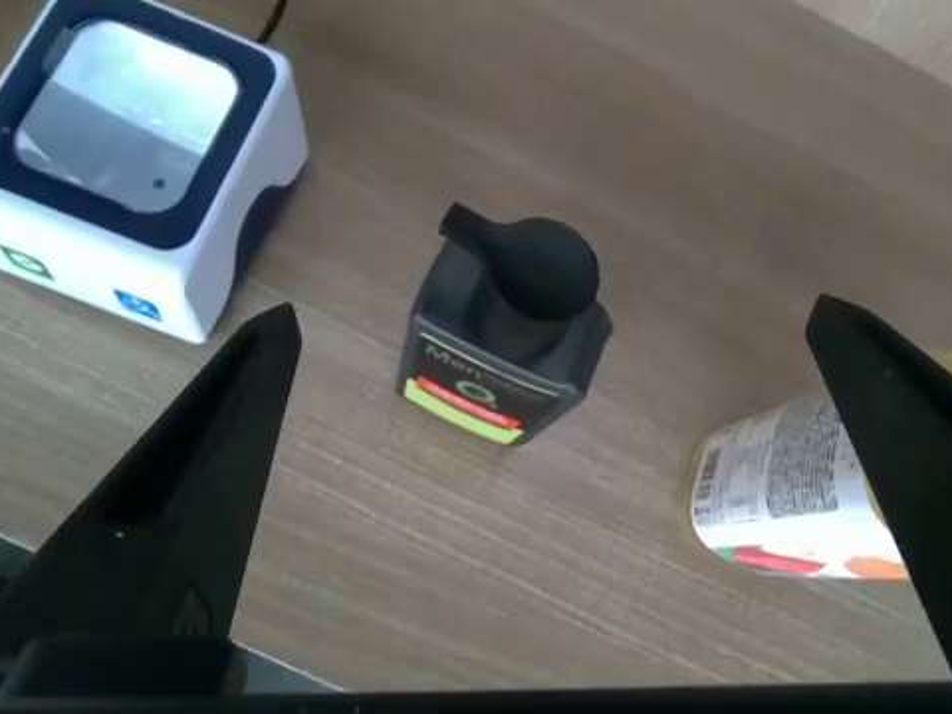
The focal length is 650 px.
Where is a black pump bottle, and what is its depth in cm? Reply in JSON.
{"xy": [508, 336], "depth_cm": 19.8}
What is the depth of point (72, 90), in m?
0.241
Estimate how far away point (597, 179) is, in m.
0.354
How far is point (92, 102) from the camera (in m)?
0.242
